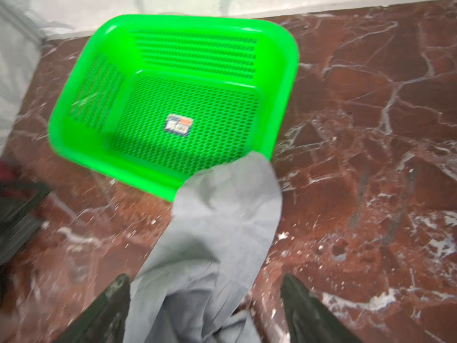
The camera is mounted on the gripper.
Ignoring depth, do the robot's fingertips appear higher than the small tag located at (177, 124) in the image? no
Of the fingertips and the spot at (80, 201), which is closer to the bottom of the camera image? the fingertips
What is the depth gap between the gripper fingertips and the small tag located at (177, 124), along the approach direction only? approximately 32.2 cm
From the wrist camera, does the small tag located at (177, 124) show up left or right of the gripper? left
